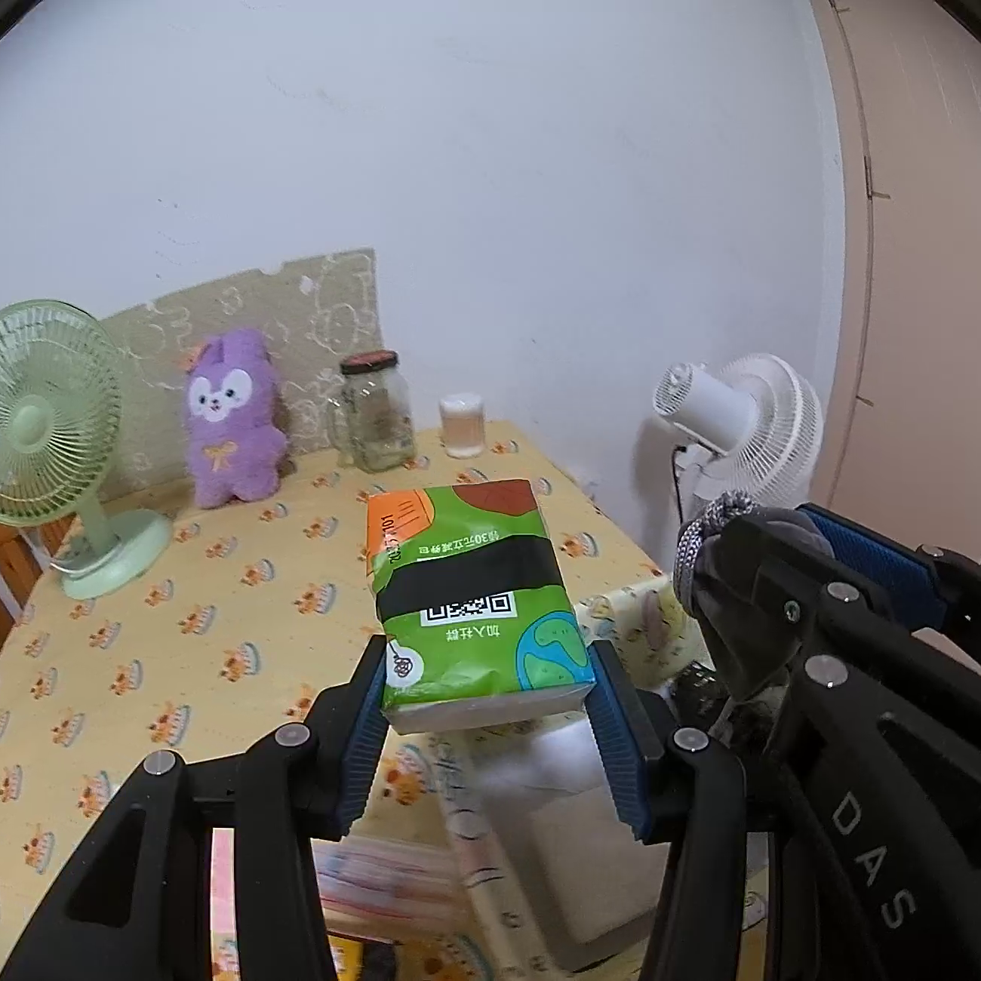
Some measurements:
farther from viewpoint the green tissue pack vs the light container located at <558, 816> = light container
the small white container located at <462, 427> or the yellow table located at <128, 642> farther away = small white container
depth to the purple plush rabbit (m) = 0.49
the green tissue pack width estimate (m) = 0.05
